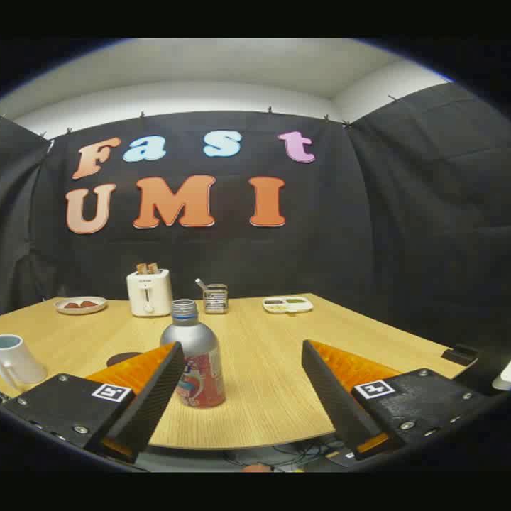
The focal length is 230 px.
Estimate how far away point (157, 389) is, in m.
0.090
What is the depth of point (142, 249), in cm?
98.2
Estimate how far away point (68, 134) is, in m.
0.907
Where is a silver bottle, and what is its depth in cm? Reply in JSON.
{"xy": [197, 355], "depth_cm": 22.5}
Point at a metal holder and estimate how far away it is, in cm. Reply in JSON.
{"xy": [215, 298], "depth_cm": 76.9}
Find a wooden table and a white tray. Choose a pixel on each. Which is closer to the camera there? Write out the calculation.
Wooden table: at (264, 383), depth: about 31.7 cm
White tray: at (287, 304), depth: about 78.5 cm
Comparison: 31.7 < 78.5
Closer: wooden table
